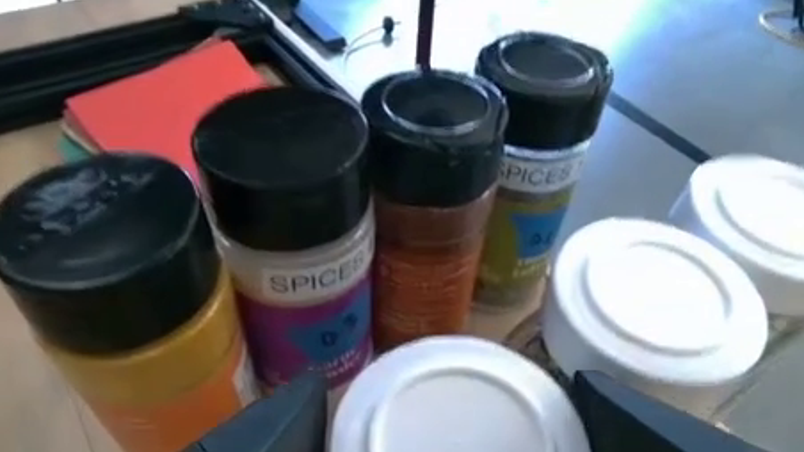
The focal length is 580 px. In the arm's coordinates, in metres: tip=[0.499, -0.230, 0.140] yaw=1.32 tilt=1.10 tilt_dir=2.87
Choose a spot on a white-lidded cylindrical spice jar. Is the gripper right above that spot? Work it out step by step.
White-lidded cylindrical spice jar: at (445, 451)
Where the gripper would land: (454, 393)
Error right in the picture ≈ -0.004 m
Error up in the picture ≈ -0.017 m
Picture right, in the arm's axes = (cos(yaw), sin(yaw)) = (cos(1.32), sin(1.32)) = (0.248, 0.969)
Picture up, in the arm's axes = (-sin(yaw), cos(yaw)) = (-0.969, 0.248)
Move = error right · picture right + error up · picture up = -0.004 · (0.248, 0.969) + (-0.017) · (-0.969, 0.248) = (0.015, -0.008) m
Target = tip + move = (0.499, -0.230) + (0.015, -0.008) = (0.514, -0.238) m
Distance to move = √(0.015² + (-0.008)²) = 0.017 m
Lined up (within 0.02 m)? 0.017 < 0.02, so yes
